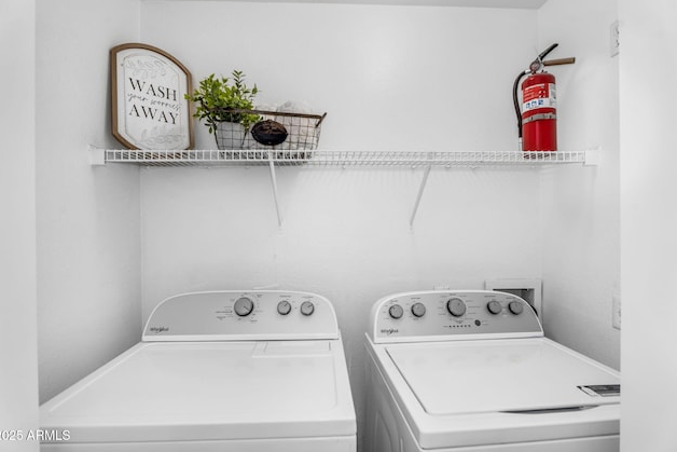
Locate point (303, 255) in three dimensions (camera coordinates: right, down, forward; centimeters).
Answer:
(-16, 13, 164)

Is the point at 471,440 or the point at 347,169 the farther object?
the point at 347,169

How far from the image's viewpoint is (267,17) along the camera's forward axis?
1622 millimetres

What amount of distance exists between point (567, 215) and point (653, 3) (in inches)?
41.2

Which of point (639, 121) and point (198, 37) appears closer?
point (639, 121)

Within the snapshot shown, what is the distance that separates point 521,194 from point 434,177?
415mm

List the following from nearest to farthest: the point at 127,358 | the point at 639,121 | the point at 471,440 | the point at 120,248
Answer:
1. the point at 639,121
2. the point at 471,440
3. the point at 127,358
4. the point at 120,248

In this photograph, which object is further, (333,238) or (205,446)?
(333,238)

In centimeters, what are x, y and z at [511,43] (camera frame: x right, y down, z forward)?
(80, -84, 168)

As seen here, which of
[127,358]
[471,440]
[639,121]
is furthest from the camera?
[127,358]

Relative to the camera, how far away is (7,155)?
0.67m

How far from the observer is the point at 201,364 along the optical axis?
1.14 m

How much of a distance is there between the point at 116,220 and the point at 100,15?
29.5 inches

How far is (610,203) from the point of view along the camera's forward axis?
1290 millimetres

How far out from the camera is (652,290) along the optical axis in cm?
64

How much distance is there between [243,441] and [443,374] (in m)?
0.58

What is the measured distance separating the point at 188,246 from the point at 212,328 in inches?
17.0

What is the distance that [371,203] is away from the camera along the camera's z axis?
5.42 ft

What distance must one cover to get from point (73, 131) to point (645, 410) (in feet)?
5.36

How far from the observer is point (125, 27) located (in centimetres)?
147

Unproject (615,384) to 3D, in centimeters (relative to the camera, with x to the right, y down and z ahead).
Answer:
(76, 43, 99)

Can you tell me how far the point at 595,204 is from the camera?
53.6 inches

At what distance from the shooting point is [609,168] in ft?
4.23
